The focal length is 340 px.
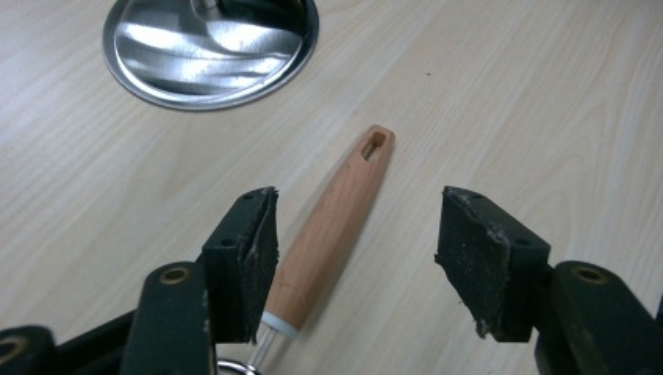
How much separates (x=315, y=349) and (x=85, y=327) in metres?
0.107

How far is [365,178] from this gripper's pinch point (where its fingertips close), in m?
0.066

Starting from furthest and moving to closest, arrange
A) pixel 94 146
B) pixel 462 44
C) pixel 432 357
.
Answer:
pixel 462 44, pixel 94 146, pixel 432 357

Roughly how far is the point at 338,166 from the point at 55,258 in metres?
0.152

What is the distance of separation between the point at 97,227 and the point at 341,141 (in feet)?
0.457

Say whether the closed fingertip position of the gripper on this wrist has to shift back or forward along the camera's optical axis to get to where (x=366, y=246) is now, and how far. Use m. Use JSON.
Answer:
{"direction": "forward", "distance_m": 0.064}

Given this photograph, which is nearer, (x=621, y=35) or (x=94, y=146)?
(x=94, y=146)

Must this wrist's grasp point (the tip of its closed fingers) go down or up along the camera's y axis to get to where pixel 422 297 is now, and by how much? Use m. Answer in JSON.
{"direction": "down", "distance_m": 0.047}

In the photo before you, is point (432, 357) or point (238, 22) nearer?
point (432, 357)

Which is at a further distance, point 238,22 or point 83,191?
point 238,22

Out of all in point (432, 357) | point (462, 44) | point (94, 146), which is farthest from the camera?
point (462, 44)

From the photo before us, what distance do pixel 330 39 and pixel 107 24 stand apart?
0.493ft

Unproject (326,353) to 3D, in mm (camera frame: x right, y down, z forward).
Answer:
(-3, 77, 156)

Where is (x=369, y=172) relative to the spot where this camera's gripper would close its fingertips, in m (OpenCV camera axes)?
(0.011, -0.016, 0.067)

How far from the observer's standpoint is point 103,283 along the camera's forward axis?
165 mm

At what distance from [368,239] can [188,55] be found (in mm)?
161

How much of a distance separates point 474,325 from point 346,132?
0.124 m

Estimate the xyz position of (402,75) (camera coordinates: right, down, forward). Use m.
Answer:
(0.047, -0.074, 0.224)

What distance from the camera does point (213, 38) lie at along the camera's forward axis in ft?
0.717

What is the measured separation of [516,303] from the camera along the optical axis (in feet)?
0.233

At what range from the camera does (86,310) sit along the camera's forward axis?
16.0cm

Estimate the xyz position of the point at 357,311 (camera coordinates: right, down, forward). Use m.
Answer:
(0.012, 0.060, 0.164)

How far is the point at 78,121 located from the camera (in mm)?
200

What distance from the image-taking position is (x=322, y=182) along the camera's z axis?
0.191m

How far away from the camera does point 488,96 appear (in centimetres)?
22.0

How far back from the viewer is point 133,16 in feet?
0.734

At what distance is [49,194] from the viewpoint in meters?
0.182
